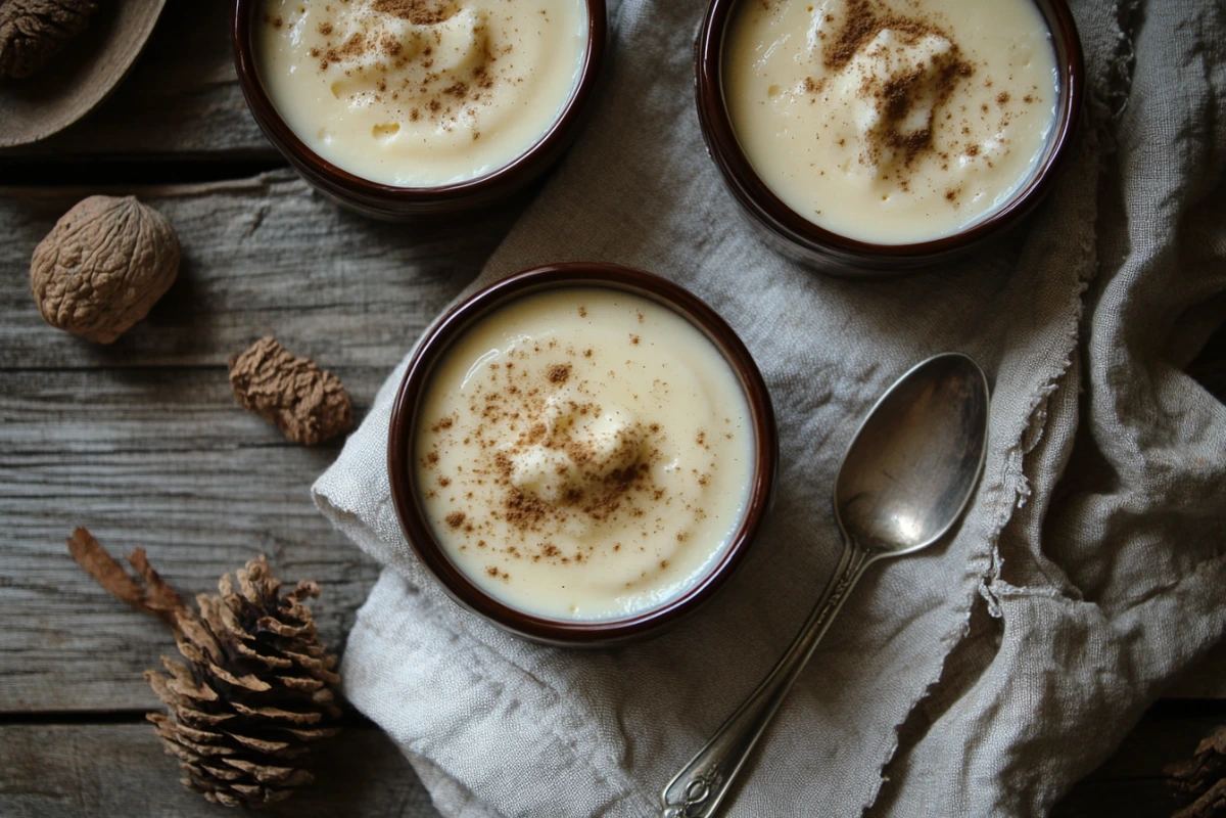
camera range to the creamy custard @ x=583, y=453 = 36 cm
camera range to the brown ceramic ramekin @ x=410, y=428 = 36 cm
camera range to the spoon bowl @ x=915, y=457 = 38 cm
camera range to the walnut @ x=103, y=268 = 39 cm
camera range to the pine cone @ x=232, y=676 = 38 cm
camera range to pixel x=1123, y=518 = 38 cm
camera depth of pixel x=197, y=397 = 41 cm
